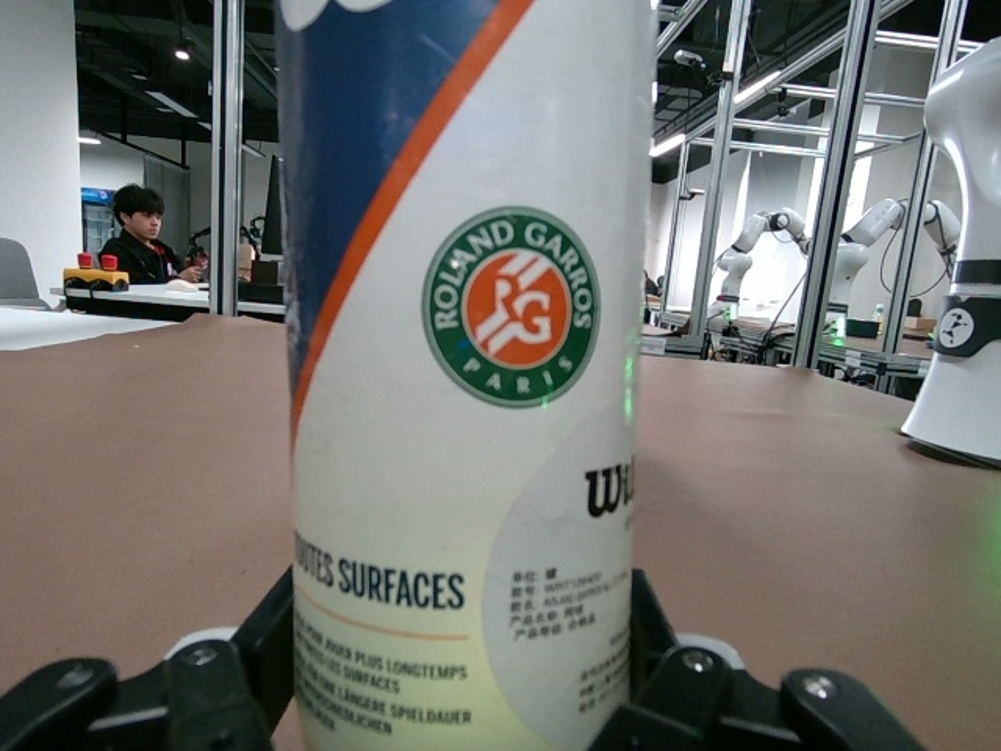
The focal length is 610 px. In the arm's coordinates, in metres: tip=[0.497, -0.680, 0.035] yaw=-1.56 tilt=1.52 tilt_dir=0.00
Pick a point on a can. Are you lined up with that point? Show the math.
Can: pixel (470, 360)
Going straight down, the gripper lands at: (457, 741)
Offset right in the image ~ -0.002 m
Offset up in the image ~ -0.058 m, after correcting for the viewing angle (in raw pixels, the point is above the landing spot)
Image right, in the arm's axes = (cos(yaw), sin(yaw)) = (cos(-1.56), sin(-1.56)) = (0.011, -1.000)
Image up, in the arm's axes = (-sin(yaw), cos(yaw)) = (1.000, 0.011)
Move = offset right * image right + offset up * image up = -0.002 * (0.011, -1.000) + (-0.058) * (1.000, 0.011) = (-0.058, 0.001) m
Goal = tip + move = (0.497, -0.680) + (-0.058, 0.001) = (0.439, -0.679) m
Length of the move = sqrt((-0.058)**2 + 0.001**2) = 0.058 m
Lined up (within 0.02 m)? 0.058 >= 0.02, so no
